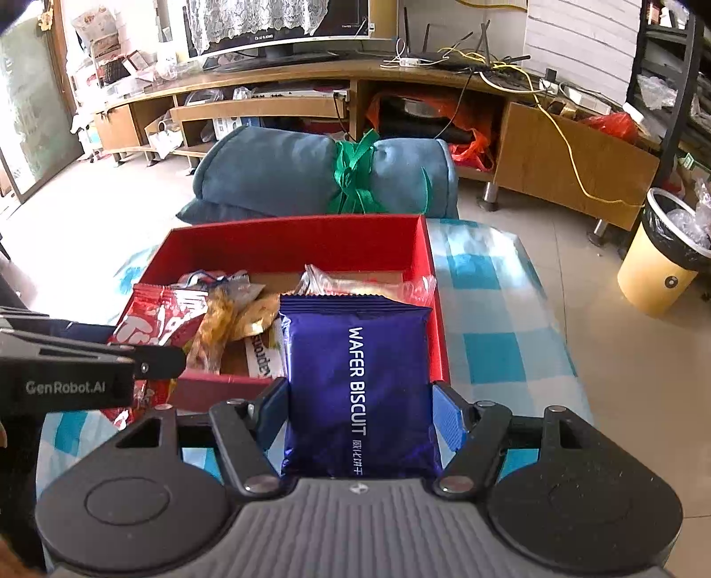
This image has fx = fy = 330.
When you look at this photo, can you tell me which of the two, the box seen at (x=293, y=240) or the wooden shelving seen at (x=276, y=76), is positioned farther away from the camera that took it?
The wooden shelving.

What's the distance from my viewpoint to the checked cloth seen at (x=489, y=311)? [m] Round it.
0.31 metres.

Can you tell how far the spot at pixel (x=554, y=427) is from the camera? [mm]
72 millimetres.

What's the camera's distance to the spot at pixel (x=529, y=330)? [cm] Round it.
29 centimetres.

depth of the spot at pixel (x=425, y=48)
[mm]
780 millimetres.

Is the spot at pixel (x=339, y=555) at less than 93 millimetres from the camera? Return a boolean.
True

